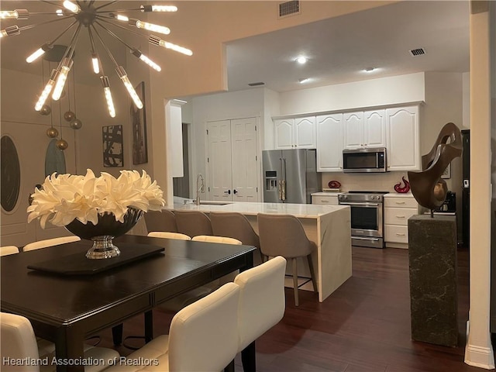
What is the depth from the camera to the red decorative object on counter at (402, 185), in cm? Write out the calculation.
Edge pixels: (407, 180), (396, 192)
Actual size parallel to the image plane ≈ 27.6 cm
Size in the image = sqrt((407 - 396)^2 + (192 - 180)^2) = 16 px
Focal length ≈ 370 px
Depth = focal length * actual size / size in the image = 370 * 27.6 / 16 = 638.2 cm
